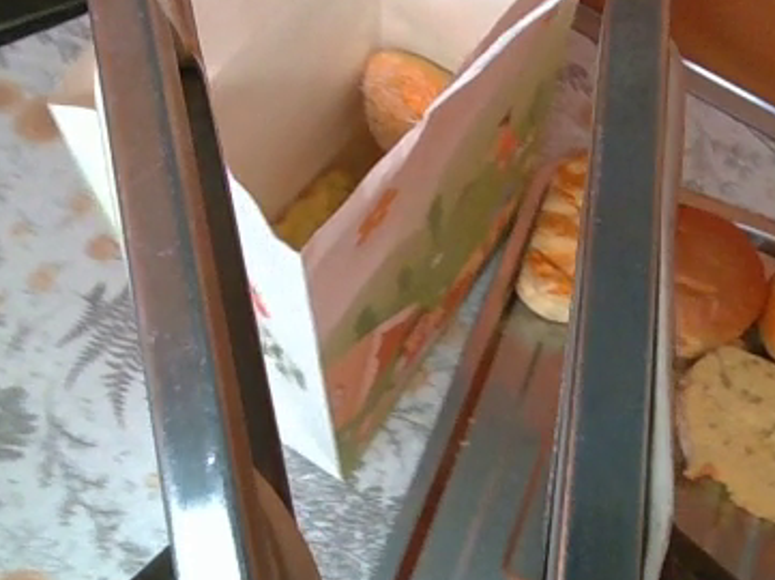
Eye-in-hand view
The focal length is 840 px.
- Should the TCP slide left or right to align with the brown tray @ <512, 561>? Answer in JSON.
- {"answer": "right"}
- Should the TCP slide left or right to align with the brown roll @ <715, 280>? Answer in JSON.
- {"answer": "right"}
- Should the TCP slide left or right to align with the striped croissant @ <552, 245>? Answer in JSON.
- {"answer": "right"}
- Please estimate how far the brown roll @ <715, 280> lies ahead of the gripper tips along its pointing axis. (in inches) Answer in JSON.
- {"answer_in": 14.8}
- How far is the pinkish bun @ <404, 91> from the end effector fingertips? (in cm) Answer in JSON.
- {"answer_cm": 39.7}
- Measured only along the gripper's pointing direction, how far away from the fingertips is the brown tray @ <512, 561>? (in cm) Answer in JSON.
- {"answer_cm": 27.4}
